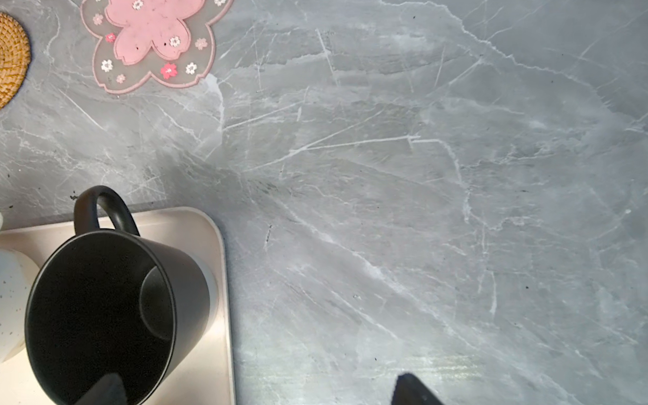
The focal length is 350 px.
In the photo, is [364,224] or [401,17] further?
[401,17]

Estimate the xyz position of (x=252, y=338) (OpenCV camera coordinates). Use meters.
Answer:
(-0.056, 0.096, 0.267)

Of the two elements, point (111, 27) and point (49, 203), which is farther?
point (111, 27)

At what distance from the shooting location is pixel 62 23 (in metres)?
0.304

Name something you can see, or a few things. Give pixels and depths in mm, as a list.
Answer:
- black cup [115,311]: 233 mm

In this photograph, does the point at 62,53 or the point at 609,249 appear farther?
the point at 62,53

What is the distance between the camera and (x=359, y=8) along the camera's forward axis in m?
0.302

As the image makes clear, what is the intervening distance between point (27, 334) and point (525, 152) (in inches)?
13.26

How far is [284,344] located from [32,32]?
369 mm

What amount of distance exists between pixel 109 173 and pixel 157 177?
0.046 meters

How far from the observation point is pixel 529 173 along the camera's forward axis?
0.284 meters

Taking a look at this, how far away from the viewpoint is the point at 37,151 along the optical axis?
0.287 m

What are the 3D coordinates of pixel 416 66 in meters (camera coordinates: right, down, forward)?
(0.070, -0.101, 0.295)

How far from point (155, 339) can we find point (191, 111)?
0.177 m

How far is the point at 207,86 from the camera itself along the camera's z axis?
295 millimetres

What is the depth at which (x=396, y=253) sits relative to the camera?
276mm

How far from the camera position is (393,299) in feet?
0.892

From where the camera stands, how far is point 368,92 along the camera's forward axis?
0.959 ft
